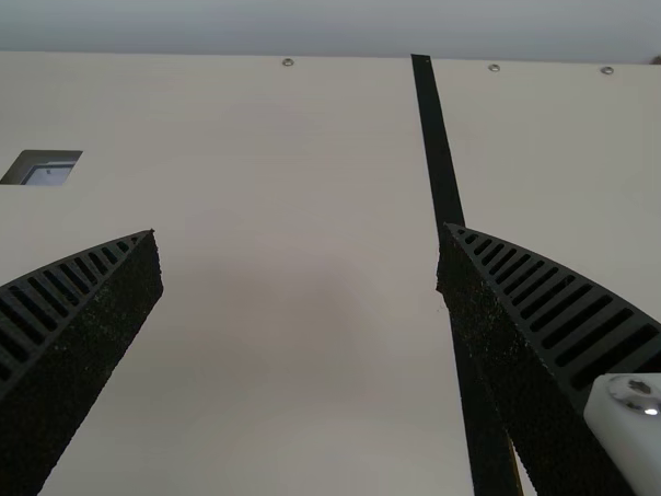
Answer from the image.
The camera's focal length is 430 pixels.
**How far is point (351, 203) from me, looking through this camera?**
About 38.7 cm.

**Which sits further from the lens, point (134, 20) or point (7, 101)?**
Point (134, 20).

**Give the range difference of point (350, 29) relative to point (340, 184).**
About 16.9 cm.

**Less than 20 cm from the camera: is that where point (209, 105) is? Answer yes or no.**
No.

